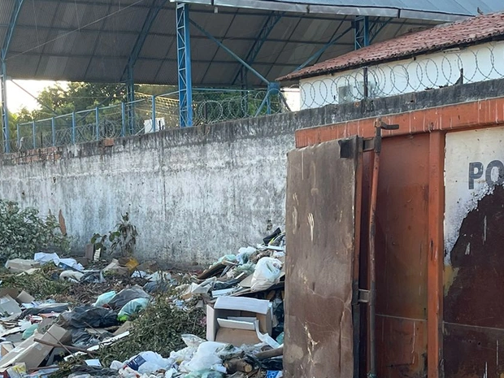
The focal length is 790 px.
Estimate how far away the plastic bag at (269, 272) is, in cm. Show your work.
Edges: (266, 256), (266, 289)
True size ≈ 27.8 cm
Size in the image = 289 − 256 = 33 px
Distance from the camera = focal length × true size ÷ size in the image = 790 × 27.8 ÷ 33 = 665.5 cm
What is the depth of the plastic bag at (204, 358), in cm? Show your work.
Edges: (181, 365), (221, 365)
True size ≈ 30.7 cm
Size in the image = 221 − 181 = 40 px
Distance from the camera = focal length × true size ÷ size in the image = 790 × 30.7 ÷ 40 = 606.3 cm
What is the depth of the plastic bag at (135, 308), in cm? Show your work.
Edges: (117, 319), (147, 298)
True size ≈ 39.2 cm
Size in the image = √((147 − 117)² + (319 − 298)²) = 37 px
Distance from the camera = focal length × true size ÷ size in the image = 790 × 39.2 ÷ 37 = 837.0 cm
